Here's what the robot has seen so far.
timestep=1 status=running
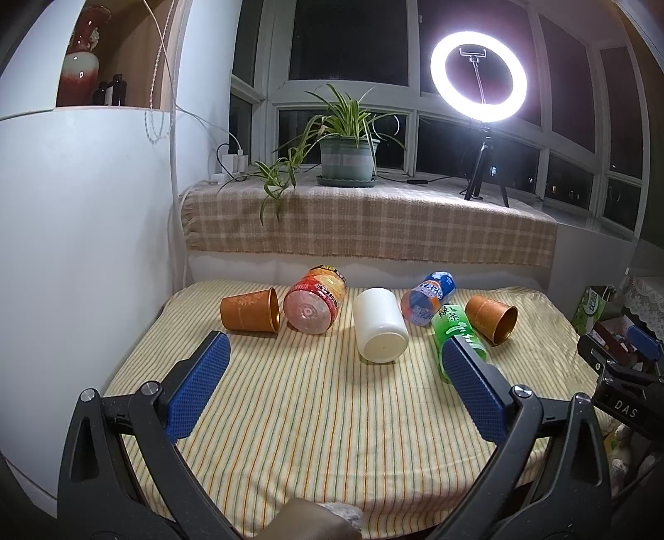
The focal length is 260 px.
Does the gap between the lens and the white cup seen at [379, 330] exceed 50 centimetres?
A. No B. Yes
A

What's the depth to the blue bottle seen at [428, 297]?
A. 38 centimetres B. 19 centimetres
A

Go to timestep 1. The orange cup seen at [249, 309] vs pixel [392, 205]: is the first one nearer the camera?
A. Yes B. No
A

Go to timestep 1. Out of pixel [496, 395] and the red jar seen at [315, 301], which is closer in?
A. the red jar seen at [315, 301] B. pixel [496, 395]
B

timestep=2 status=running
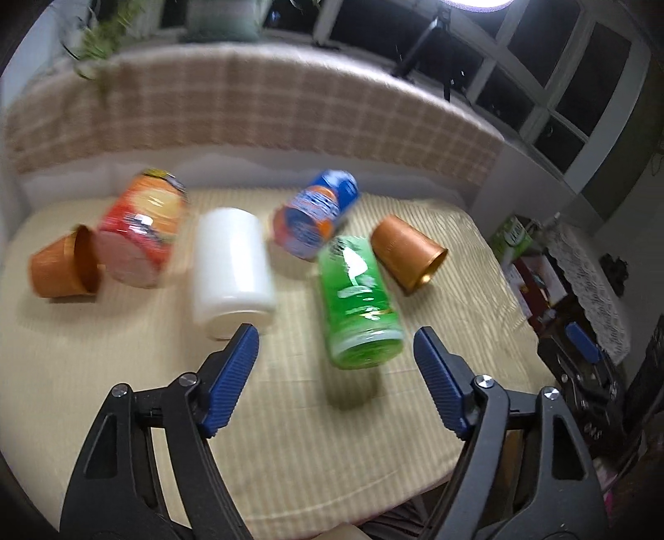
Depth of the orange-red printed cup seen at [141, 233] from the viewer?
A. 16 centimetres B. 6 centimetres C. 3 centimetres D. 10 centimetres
A

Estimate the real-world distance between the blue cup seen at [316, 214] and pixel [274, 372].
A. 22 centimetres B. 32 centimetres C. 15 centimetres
C

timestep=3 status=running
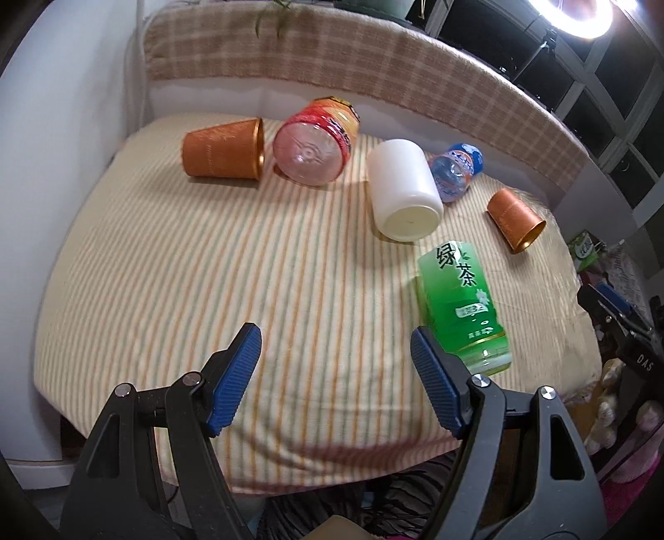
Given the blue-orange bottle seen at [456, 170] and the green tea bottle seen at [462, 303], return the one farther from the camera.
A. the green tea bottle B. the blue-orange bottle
B

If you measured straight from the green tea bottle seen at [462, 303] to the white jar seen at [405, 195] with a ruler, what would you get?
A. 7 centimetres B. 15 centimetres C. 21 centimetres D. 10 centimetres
D

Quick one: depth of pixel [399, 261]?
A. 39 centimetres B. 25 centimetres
B

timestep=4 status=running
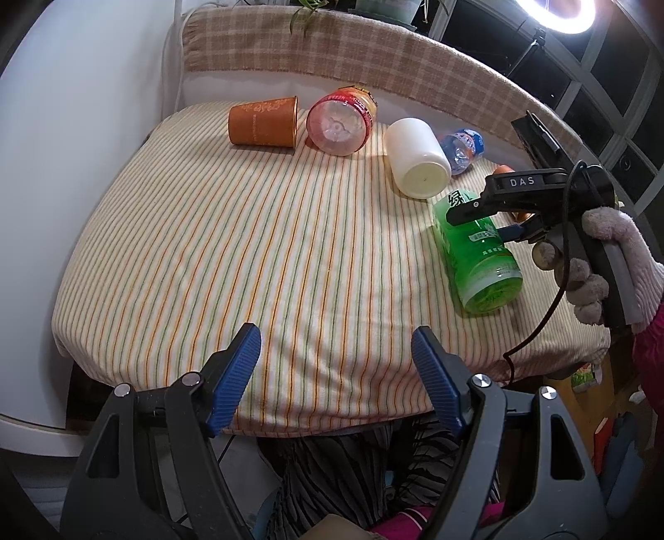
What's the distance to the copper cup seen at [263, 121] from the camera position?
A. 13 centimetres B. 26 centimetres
B

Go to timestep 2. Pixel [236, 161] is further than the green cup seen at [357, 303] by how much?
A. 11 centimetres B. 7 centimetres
A

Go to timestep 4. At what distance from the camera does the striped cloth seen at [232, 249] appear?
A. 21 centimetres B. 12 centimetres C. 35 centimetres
A

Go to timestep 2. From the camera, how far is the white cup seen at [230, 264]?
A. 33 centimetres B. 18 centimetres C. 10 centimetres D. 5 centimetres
B

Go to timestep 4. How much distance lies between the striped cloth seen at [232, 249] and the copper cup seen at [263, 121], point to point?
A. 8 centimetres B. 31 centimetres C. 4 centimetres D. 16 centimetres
D

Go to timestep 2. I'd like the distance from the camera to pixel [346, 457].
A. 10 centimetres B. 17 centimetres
B

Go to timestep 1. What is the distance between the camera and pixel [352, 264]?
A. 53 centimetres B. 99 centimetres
A

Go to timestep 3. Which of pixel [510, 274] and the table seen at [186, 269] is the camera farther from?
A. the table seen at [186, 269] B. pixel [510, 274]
B

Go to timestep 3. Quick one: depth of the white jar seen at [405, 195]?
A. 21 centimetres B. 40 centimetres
A

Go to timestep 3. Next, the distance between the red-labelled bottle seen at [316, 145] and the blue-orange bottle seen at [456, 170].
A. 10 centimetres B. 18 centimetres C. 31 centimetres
B

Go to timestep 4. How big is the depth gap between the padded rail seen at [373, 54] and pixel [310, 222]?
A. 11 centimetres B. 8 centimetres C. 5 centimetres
B

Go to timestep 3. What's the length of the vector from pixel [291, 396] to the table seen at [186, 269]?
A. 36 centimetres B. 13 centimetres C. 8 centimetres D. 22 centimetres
B

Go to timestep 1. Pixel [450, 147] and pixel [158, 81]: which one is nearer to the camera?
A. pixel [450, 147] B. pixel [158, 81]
B

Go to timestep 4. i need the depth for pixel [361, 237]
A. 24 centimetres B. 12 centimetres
A

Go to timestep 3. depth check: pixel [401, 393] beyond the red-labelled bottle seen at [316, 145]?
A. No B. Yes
A

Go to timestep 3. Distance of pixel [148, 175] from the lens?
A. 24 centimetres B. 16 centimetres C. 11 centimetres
A

